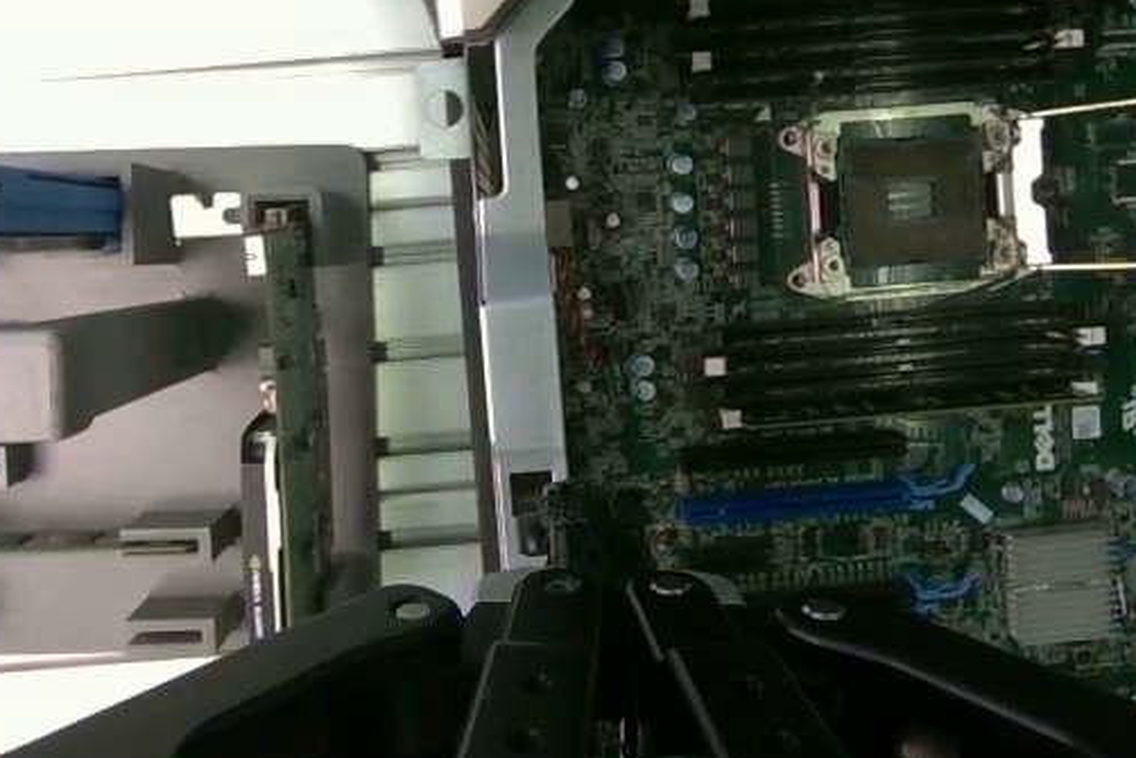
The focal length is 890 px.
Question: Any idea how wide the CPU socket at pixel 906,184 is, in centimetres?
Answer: 8.0 cm

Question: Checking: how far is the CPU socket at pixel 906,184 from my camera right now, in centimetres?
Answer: 35.1 cm

